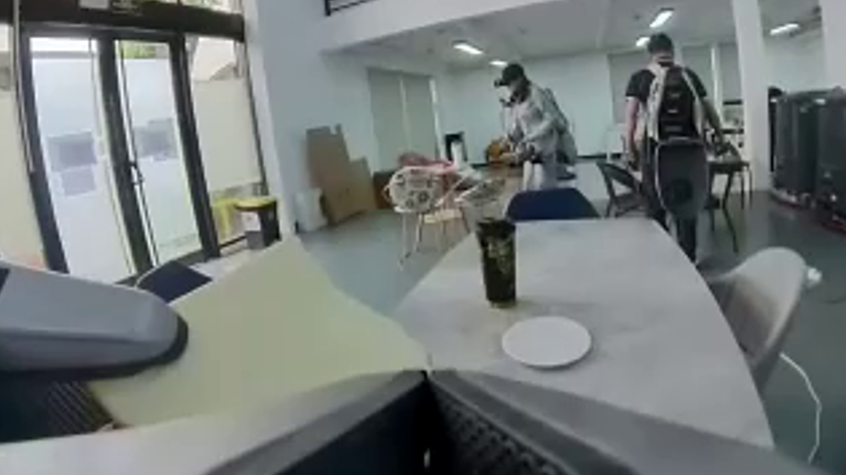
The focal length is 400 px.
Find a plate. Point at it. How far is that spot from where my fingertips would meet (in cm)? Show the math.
Where the fingertips would meet: pixel (401, 370), depth ~ 10.7 cm
Plate: pixel (546, 342), depth ~ 66.9 cm
Ahead = object depth - fingertip depth = 66.9 - 10.7 = 56.2 cm
Right of the fingertips ~ 21.7 cm
Down from the fingertips ~ 23.2 cm
Distance = sqrt(ahead**2 + right**2 + down**2) = sqrt(56.2**2 + 21.7**2 + 23.2**2) = 64.6 cm
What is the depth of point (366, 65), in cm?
626.9
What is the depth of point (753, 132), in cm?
355.3
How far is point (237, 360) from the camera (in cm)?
12.9
